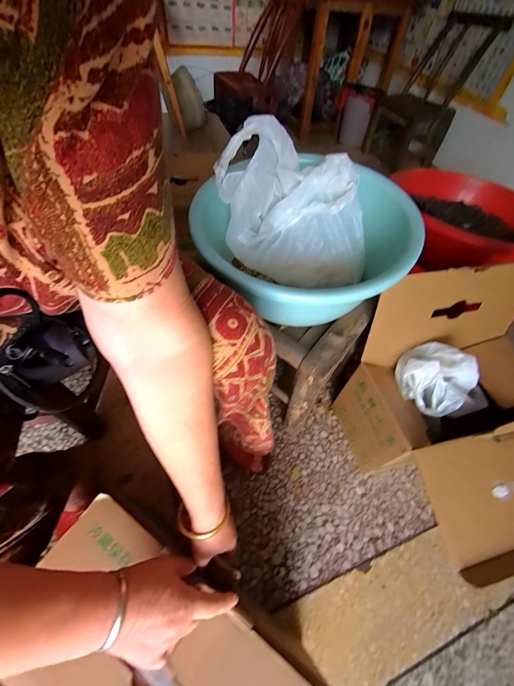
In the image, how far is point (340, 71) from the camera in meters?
1.894

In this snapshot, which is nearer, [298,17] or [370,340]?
[370,340]

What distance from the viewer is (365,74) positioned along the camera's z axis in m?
1.813

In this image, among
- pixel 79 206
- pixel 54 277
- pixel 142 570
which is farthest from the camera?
pixel 142 570

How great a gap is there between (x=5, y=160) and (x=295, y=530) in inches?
26.91

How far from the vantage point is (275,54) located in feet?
6.809

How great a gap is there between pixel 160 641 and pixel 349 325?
48.0 cm

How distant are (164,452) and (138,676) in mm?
248

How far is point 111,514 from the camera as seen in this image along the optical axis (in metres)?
0.375

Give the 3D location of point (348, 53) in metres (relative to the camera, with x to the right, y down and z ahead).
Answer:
(0.582, -1.833, 1.758)

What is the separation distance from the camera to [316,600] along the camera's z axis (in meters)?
0.518

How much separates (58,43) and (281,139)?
1.104ft

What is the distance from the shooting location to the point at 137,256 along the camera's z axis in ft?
0.608

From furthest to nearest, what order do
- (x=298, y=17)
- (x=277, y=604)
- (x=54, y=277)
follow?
(x=298, y=17)
(x=277, y=604)
(x=54, y=277)

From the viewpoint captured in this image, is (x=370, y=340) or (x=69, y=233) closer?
(x=69, y=233)

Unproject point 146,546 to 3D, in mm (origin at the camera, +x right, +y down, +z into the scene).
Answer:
(-143, 263, 360)

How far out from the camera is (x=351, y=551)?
565 mm

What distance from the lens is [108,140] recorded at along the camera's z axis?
0.142m

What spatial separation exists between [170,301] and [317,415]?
0.602 metres

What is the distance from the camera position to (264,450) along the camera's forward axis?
1.712 ft

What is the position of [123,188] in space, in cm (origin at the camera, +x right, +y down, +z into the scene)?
(-7.6, -8.8, 15.9)

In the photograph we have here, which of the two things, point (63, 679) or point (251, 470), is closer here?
point (63, 679)

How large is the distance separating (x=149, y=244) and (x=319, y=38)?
99.90 inches
